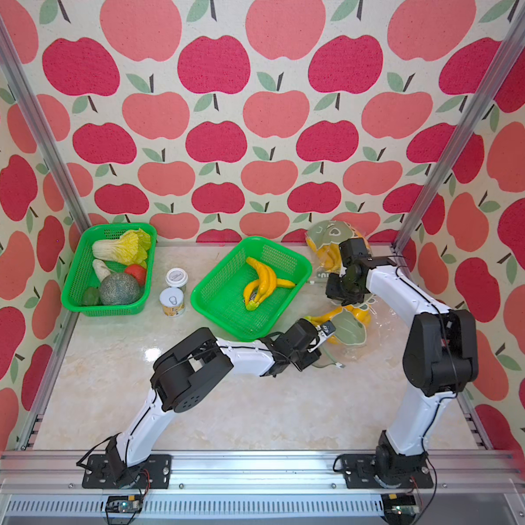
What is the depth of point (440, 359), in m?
0.513
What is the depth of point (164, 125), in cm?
93.1
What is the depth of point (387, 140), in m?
0.964
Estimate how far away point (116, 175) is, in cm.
104.6
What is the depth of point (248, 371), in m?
0.664
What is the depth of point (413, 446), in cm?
62.7
